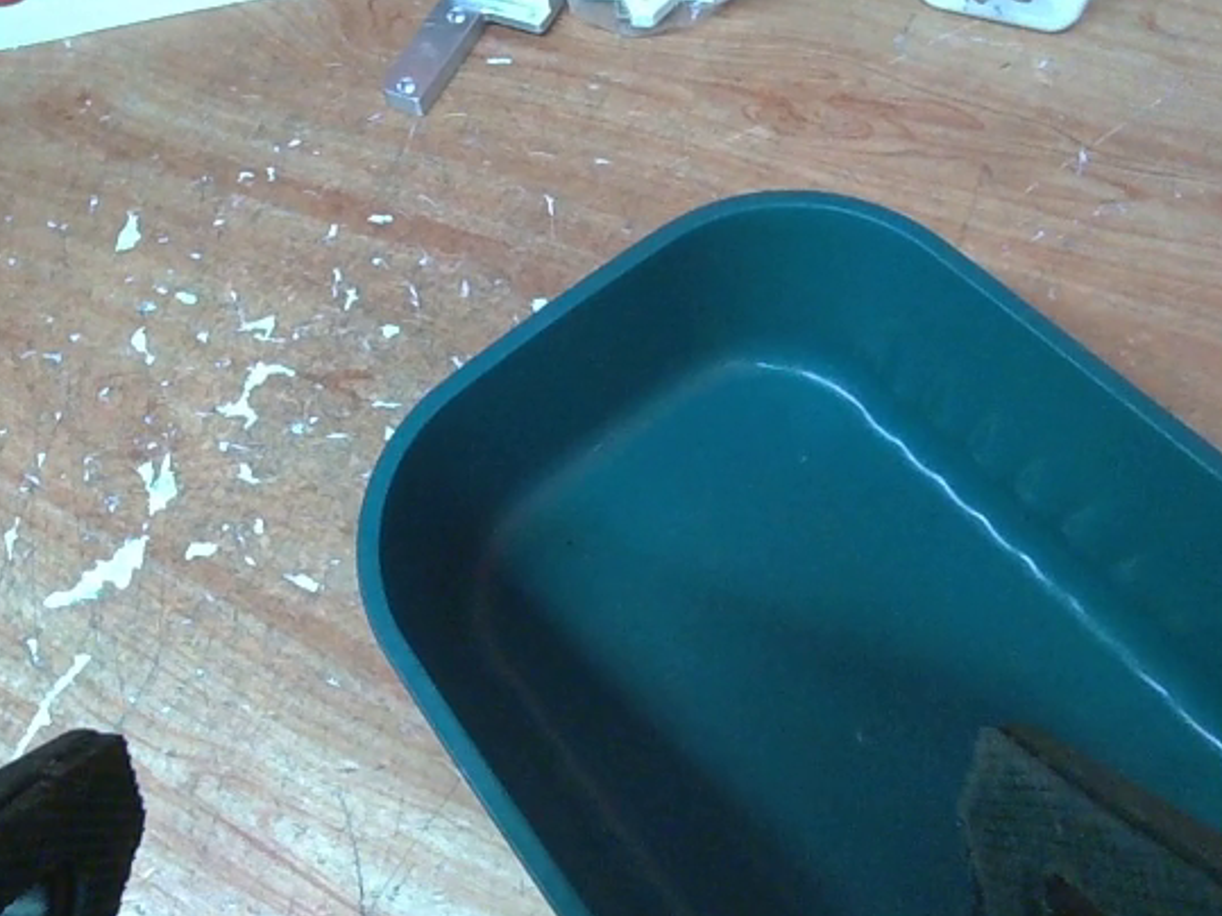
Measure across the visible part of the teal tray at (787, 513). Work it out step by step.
True span ~ 16.3 cm
Edge pixels: (512, 842), (1159, 411)
Apparent span = sqrt((1159 - 512)**2 + (842 - 411)**2) = 777 px
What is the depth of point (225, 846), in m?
0.241
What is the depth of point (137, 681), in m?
0.264
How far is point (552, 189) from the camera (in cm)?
31.8
